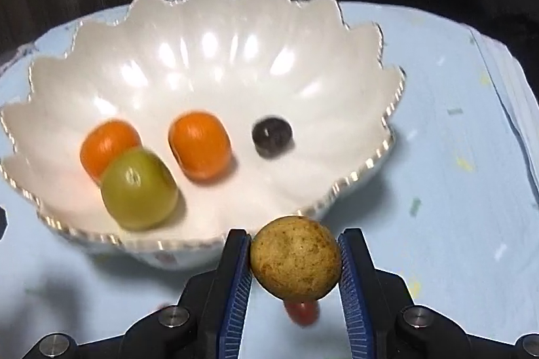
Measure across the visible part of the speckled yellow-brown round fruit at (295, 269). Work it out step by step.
Actual size ≈ 2.5 cm
Edges: (295, 216), (295, 301)
Size in the image = 301 - 216 = 85 px
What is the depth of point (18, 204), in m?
0.26
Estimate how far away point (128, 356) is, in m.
0.06
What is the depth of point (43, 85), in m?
0.28
